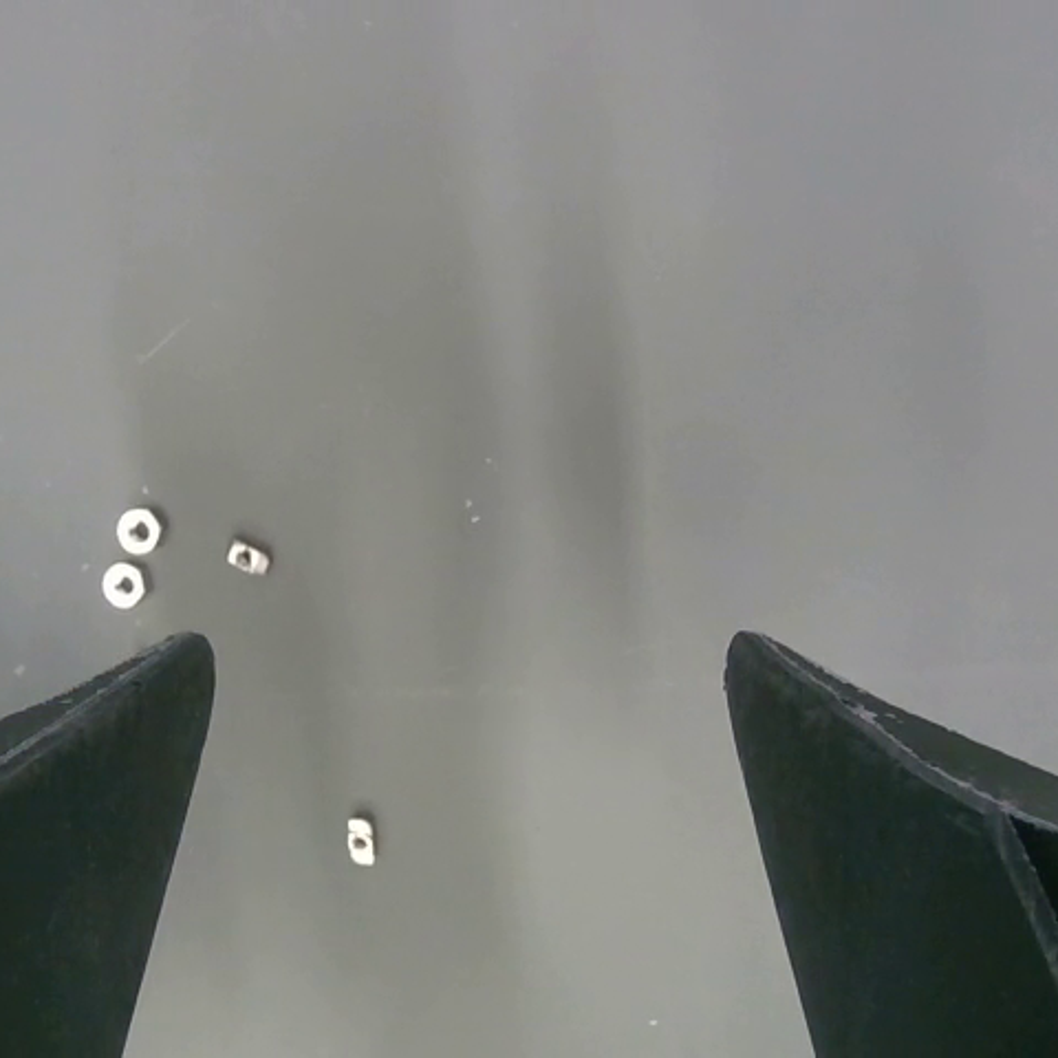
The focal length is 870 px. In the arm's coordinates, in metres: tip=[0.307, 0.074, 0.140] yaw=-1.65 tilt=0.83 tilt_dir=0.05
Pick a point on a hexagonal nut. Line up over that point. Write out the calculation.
Hexagonal nut: at (247, 556)
Where the gripper would land: (525, 581)
Offset right in the image ≈ -0.093 m
Offset up in the image ≈ 0.007 m
Image right, in the arm's axes = (cos(yaw), sin(yaw)) = (cos(-1.65), sin(-1.65)) = (-0.079, -0.997)
Image up, in the arm's axes = (-sin(yaw), cos(yaw)) = (0.997, -0.079)
Move = offset right · image right + offset up · image up = -0.093 · (-0.079, -0.997) + 0.007 · (0.997, -0.079) = (0.014, 0.092) m
New position = tip + move = (0.307, 0.074) + (0.014, 0.092) = (0.321, 0.166) m
Distance to move = √(0.014² + 0.092²) = 0.093 m
Lined up before the move (within 0.02 m)? 0.093 ≥ 0.02, so no
